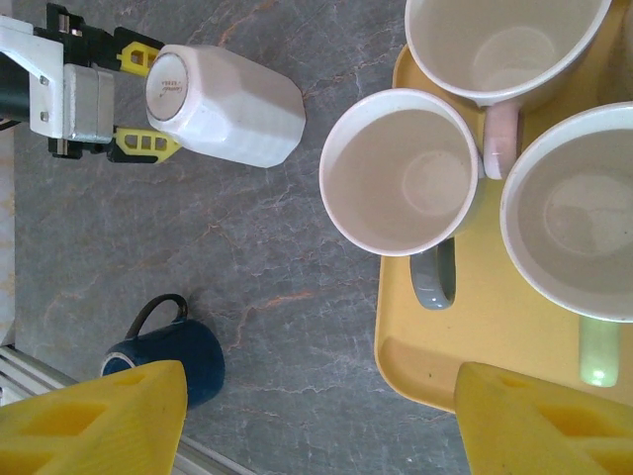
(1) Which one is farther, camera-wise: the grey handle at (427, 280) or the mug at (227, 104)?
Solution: the mug
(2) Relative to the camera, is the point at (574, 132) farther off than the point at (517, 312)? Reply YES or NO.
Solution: NO
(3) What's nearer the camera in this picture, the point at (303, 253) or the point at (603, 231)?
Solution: the point at (603, 231)
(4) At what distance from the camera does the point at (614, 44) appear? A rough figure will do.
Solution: 9 inches
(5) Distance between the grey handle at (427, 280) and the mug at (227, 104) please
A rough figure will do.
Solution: 7 inches
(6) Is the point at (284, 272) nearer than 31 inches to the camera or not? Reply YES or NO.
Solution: YES
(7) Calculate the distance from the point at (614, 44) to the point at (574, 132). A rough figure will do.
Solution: 5 inches
